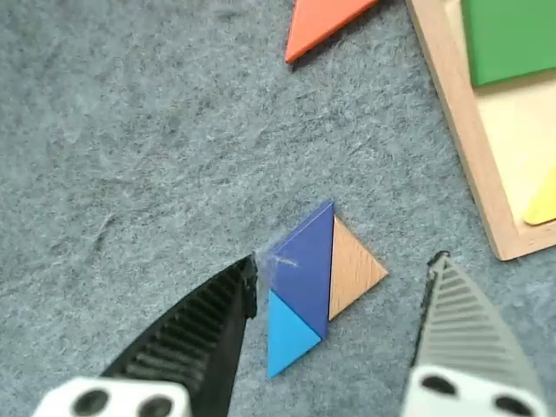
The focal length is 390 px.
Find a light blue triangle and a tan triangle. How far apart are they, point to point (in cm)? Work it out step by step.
Light blue triangle: at (287, 334), depth: about 18.0 cm
Tan triangle: at (354, 270), depth: about 17.0 cm
Difference in the image plane: about 4.2 cm
Depth difference = 18.0 - 17.0 = 1.0 cm
Distance = sqrt(difference in the image plane^2 + depth difference^2) = sqrt(4.2^2 + 1.0^2) = 4.3 cm
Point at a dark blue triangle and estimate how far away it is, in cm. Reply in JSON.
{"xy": [304, 261], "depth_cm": 17.1}
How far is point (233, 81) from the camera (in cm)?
16.6
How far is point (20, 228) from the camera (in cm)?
19.0
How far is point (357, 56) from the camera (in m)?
0.16
